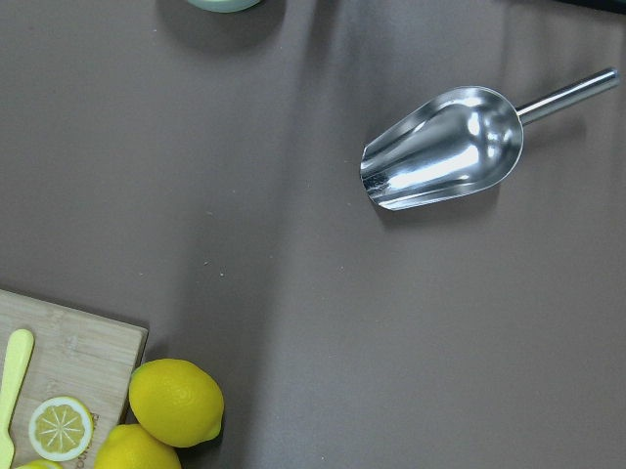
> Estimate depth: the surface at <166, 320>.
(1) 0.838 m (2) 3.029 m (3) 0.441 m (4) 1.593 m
(3)
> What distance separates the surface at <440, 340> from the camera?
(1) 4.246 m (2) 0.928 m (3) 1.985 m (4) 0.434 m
(4)
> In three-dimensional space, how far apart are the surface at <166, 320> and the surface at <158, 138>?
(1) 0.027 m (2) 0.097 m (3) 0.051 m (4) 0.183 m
(4)
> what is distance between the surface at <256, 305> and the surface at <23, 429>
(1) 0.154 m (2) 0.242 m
(2)
